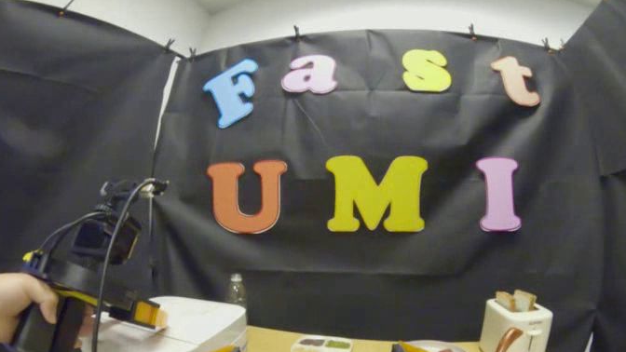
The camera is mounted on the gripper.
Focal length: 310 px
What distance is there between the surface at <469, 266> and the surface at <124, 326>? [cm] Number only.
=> 105.4
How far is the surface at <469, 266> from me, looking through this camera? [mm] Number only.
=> 932
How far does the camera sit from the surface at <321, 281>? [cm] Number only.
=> 100.9
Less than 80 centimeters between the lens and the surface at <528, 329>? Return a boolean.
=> True
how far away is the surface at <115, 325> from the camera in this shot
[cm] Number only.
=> 33.0
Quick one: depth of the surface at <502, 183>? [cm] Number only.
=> 96.3
